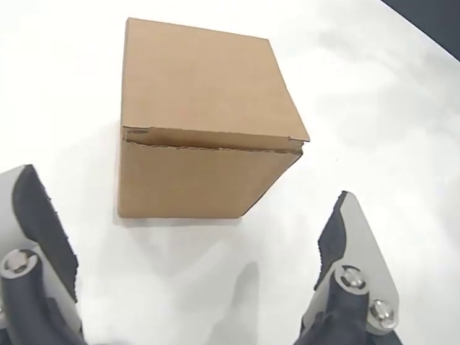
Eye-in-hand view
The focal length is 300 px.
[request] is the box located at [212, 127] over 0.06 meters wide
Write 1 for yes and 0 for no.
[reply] 1
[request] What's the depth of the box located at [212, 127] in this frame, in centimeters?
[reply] 12.2 centimeters
